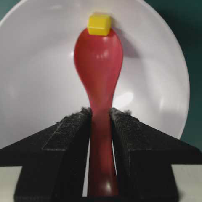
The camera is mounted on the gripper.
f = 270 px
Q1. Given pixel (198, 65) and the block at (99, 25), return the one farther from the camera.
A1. pixel (198, 65)

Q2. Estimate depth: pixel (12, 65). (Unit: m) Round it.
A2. around 0.23 metres

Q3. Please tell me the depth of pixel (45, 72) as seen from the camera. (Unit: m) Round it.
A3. around 0.24 metres

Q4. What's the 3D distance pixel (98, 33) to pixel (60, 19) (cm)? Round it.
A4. around 5 centimetres

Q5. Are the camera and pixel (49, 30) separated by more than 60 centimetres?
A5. no

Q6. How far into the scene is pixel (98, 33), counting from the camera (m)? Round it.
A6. around 0.19 metres

